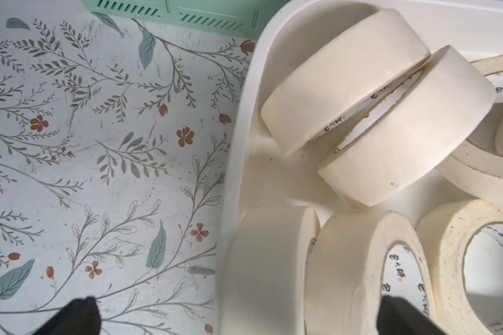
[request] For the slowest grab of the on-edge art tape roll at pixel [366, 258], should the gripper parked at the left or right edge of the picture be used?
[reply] left
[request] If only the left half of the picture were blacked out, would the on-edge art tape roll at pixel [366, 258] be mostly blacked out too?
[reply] no
